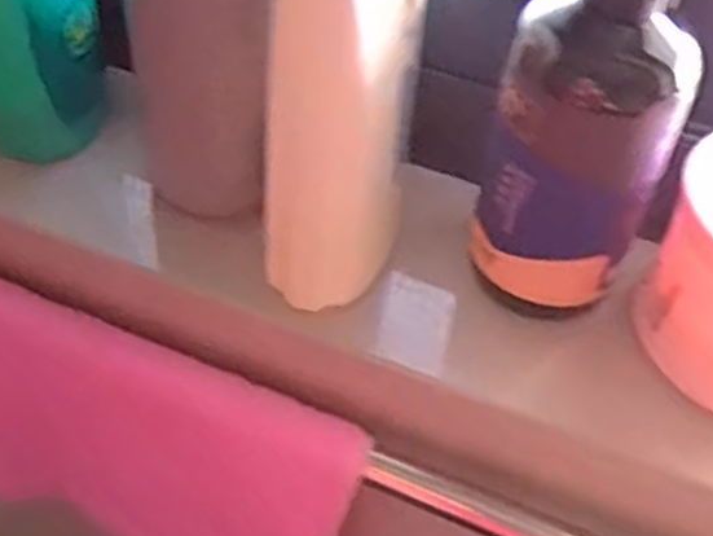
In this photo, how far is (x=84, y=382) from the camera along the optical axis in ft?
1.562

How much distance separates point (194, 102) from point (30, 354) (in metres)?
0.172

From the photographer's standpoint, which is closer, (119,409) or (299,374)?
(299,374)

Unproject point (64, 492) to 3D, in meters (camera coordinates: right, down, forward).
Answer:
(-0.177, 0.134, 0.554)

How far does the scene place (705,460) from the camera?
381mm

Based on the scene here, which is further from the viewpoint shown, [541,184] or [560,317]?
[560,317]

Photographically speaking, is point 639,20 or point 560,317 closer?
point 639,20

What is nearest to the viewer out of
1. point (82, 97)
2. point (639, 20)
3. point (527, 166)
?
point (639, 20)

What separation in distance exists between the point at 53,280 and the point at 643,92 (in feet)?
0.928

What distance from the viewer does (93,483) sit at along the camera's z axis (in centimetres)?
53.9

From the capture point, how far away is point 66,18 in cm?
41.6

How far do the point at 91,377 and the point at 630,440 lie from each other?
26.7 cm

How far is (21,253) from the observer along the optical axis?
1.441 feet

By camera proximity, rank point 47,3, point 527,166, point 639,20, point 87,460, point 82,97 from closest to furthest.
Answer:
1. point 639,20
2. point 527,166
3. point 47,3
4. point 82,97
5. point 87,460

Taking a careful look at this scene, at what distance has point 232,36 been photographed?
361 millimetres

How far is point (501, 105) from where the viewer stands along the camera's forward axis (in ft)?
1.161

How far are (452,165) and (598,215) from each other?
0.133m

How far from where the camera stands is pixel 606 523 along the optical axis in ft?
1.305

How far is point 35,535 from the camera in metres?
1.455

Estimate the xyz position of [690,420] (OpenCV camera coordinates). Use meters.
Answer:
(0.140, 0.063, 0.386)

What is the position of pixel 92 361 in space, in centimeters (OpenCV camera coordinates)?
(-13.4, 4.7, 46.0)

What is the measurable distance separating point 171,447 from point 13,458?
0.434 feet

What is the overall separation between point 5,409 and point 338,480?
22.1cm
